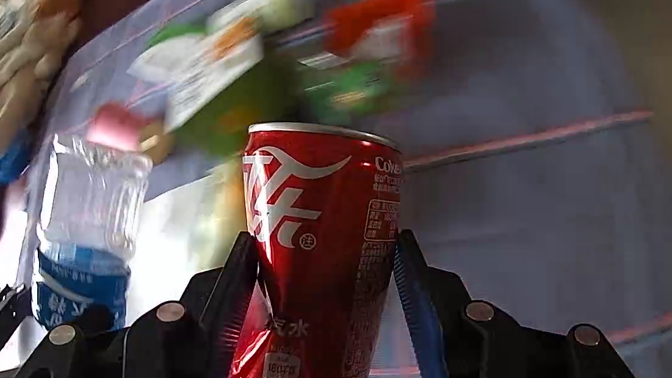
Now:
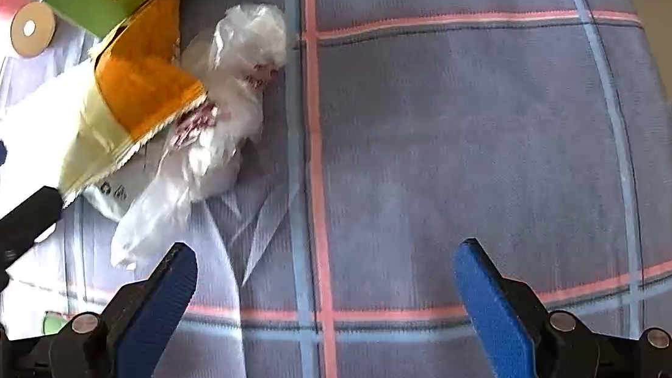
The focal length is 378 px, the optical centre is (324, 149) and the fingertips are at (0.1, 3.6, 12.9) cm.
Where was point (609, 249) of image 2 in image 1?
[626, 309]
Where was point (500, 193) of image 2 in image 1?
[540, 274]
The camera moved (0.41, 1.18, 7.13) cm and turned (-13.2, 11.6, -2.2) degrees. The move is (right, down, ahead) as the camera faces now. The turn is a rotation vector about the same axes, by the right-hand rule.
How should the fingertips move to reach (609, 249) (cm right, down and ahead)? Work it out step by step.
Same point in image 1: (626, 309)
Lens distortion: too large to triangulate
Estimated depth ≈ 14.3 cm
Right of the camera ≈ 14.1 cm
Down from the camera ≈ 5.0 cm
Offset = (right, down, depth) − fingertips = (14.1, 5.0, 14.3) − (0.1, 3.6, 12.9) = (14.0, 1.4, 1.4) cm
Between the fingers? no
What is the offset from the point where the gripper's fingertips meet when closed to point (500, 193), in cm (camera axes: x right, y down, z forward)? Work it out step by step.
Same point in image 1: (540, 274)
Lens distortion: too large to triangulate
Estimated depth ≈ 16.3 cm
Right of the camera ≈ 8.2 cm
Down from the camera ≈ 2.1 cm
Offset = (right, down, depth) − fingertips = (8.2, 2.1, 16.3) − (0.1, 3.6, 12.9) = (8.1, -1.5, 3.4) cm
Between the fingers? no
